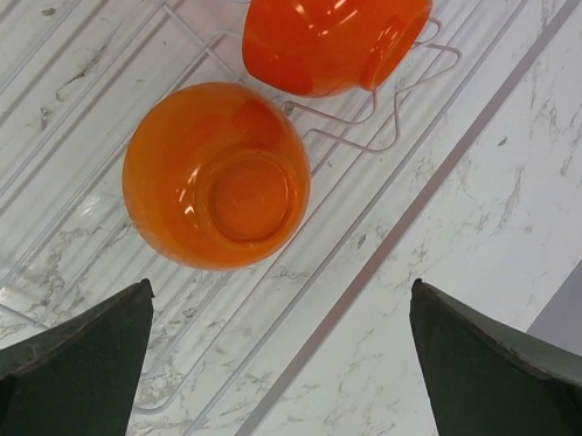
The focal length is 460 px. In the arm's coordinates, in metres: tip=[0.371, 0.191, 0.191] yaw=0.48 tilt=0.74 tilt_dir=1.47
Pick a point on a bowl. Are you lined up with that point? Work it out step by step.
Bowl: pixel (215, 178)
Where the gripper would land, going straight down: (192, 225)
Gap right in the image ~ 0.012 m
Gap up in the image ~ 0.024 m
Image right, in the arm's axes = (cos(yaw), sin(yaw)) = (cos(0.48), sin(0.48)) = (0.887, 0.462)
Image up, in the arm's axes = (-sin(yaw), cos(yaw)) = (-0.462, 0.887)
Move = gap right * image right + gap up * image up = 0.012 * (0.887, 0.462) + 0.024 * (-0.462, 0.887) = (0.000, 0.027) m
New position = tip + move = (0.371, 0.191) + (0.000, 0.027) = (0.371, 0.218) m
Length of the move = sqrt(0.000**2 + 0.027**2) = 0.027 m
Lined up (within 0.02 m)? 0.027 >= 0.02, so no
